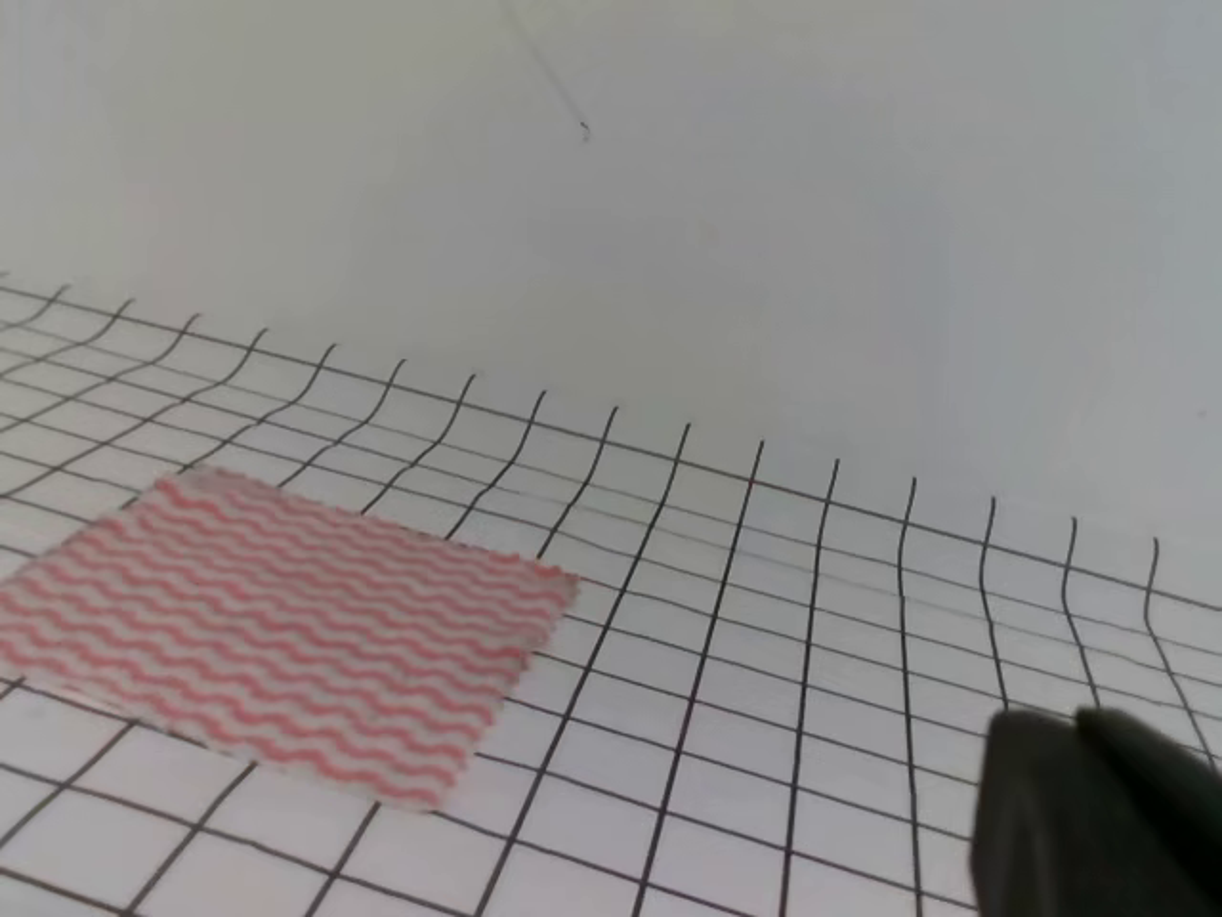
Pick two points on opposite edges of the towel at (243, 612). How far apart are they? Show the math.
Real size ~ 21.8 cm
Endpoints: (48, 551), (507, 695)
Apparent size = sqrt((507 - 48)**2 + (695 - 551)**2) = 481 px
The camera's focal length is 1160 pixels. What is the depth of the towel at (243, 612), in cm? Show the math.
Depth = focal length * real size / apparent size = 1160 * 21.8 / 481 = 52.6 cm
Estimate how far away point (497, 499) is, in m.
0.645
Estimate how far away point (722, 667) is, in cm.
55.0
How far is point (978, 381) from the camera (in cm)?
71.8
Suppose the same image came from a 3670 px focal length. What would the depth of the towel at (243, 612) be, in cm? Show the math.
Depth = focal length * real size / apparent size = 3670 * 21.8 / 481 = 166.3 cm
